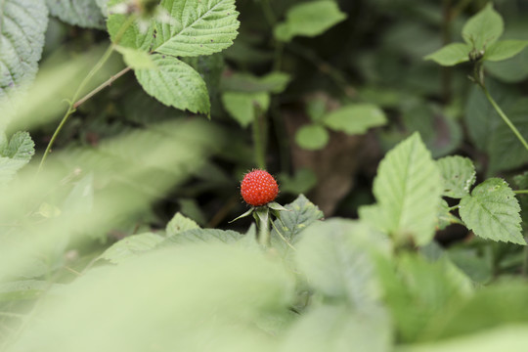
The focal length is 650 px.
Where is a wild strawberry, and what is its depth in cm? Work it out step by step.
Location: (258, 188)
Opposite edges: (241, 187), (278, 189)
Apparent span = sqrt((278 - 241)**2 + (189 - 187)**2) = 37 px
Real span ~ 1.5 cm
Distance = focal length * real span / apparent span = 650 * 1.5 / 37 = 26.4 cm
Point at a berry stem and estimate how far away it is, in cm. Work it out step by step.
Location: (263, 225)
Opposite edges: (261, 206), (265, 246)
Apparent span = sqrt((265 - 261)**2 + (246 - 206)**2) = 40 px
Real span ~ 1.5 cm
Distance = focal length * real span / apparent span = 650 * 1.5 / 40 = 24.4 cm
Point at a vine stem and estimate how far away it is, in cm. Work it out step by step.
Location: (84, 84)
Opposite edges: (37, 172), (135, 16)
Apparent span = sqrt((135 - 37)**2 + (172 - 16)**2) = 184 px
Real span ~ 7.2 cm
Distance = focal length * real span / apparent span = 650 * 7.2 / 184 = 25.4 cm
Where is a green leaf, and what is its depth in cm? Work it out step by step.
Location: (408, 193)
Opposite edges: (406, 242), (409, 137)
Apparent span = sqrt((409 - 406)**2 + (242 - 137)**2) = 105 px
Real span ~ 3.2 cm
Distance = focal length * real span / apparent span = 650 * 3.2 / 105 = 19.8 cm
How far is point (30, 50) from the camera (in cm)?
28.1
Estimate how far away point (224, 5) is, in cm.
26.2
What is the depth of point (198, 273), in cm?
18.1
